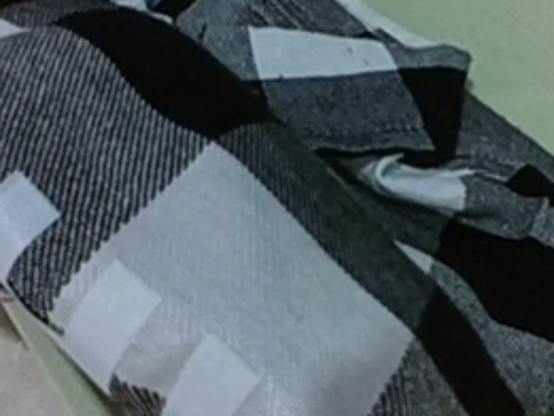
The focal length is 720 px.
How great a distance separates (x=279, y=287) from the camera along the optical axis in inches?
3.44

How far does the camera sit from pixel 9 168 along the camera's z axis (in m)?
0.09

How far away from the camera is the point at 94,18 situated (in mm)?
113

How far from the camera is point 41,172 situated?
0.301 feet

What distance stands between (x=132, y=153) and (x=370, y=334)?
0.04 meters

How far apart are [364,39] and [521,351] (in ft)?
0.34

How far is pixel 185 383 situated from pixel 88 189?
1.10 inches

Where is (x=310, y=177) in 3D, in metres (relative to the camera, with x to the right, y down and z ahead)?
(0.005, -0.004, 0.103)

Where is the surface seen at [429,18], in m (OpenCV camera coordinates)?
(0.052, -0.066, 0.241)

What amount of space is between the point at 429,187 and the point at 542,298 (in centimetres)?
4.0

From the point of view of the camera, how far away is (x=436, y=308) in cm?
9.7

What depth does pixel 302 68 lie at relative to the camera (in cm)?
19.5

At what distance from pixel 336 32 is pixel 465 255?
0.08 m

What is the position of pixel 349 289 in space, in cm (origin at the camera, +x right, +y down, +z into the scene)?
(0.9, 1.0, 9.0)

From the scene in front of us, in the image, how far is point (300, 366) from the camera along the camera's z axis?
0.267ft

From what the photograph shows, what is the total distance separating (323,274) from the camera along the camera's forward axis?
3.55 inches

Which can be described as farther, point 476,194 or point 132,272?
point 476,194

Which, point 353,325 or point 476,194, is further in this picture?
point 476,194

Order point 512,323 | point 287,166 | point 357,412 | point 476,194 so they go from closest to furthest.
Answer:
1. point 357,412
2. point 287,166
3. point 512,323
4. point 476,194

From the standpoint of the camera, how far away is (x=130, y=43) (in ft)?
0.36

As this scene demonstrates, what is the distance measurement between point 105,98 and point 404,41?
13.5 centimetres

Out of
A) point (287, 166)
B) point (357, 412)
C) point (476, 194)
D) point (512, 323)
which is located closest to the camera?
point (357, 412)
